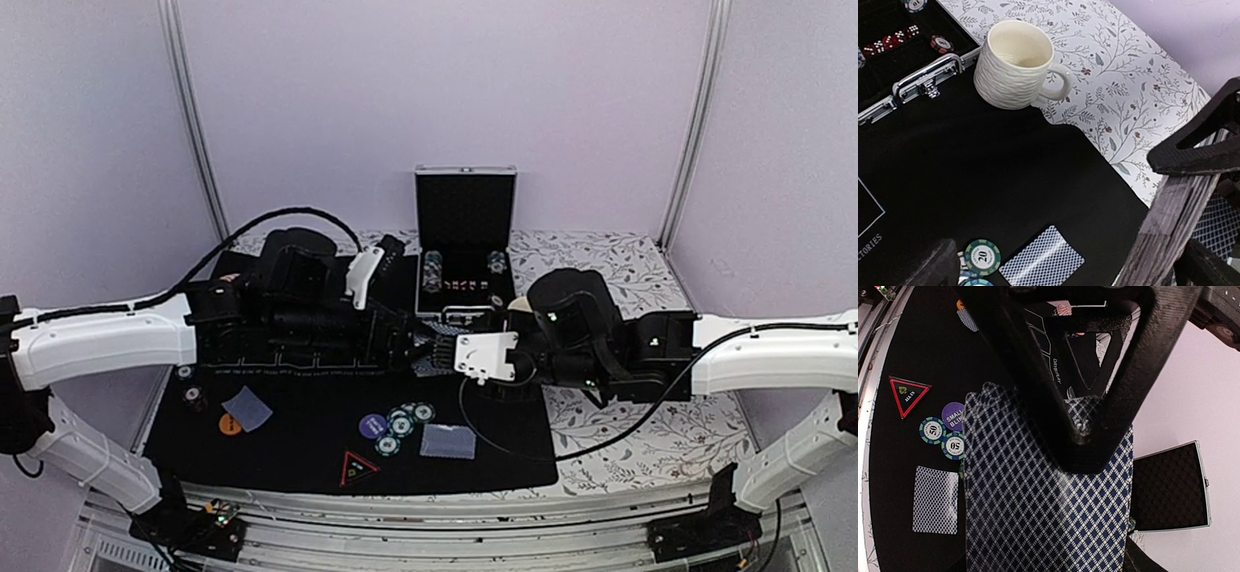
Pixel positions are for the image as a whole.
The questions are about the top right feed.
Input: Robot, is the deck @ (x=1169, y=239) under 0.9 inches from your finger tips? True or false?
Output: false
